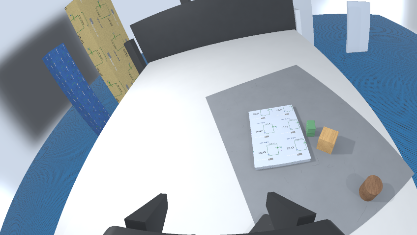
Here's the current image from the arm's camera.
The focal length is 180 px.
camera depth of the cylinder at (370, 188) (cm)	24
Euclidean distance the block at (327, 140) to the book at (277, 138) (cm)	13
deeper object, the book at (277, 138) vs pixel (135, 65)	pixel (135, 65)
